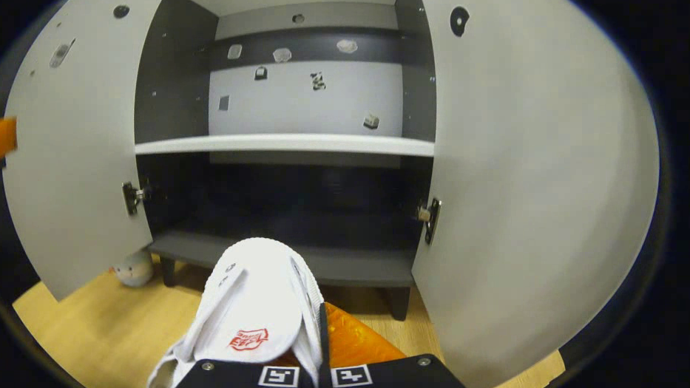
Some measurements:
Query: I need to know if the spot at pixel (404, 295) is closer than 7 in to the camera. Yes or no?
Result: No.
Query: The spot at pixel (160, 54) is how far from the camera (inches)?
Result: Somewhere near 10.8 in.
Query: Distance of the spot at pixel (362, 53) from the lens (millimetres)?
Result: Approximately 465 mm.
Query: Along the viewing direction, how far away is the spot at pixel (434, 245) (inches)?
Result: The depth is 10.6 in.
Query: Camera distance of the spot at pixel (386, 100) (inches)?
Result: The camera is 19.9 in from the spot at pixel (386, 100).
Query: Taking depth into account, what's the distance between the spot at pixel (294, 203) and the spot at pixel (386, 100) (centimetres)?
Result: Roughly 35.1 cm in a straight line.
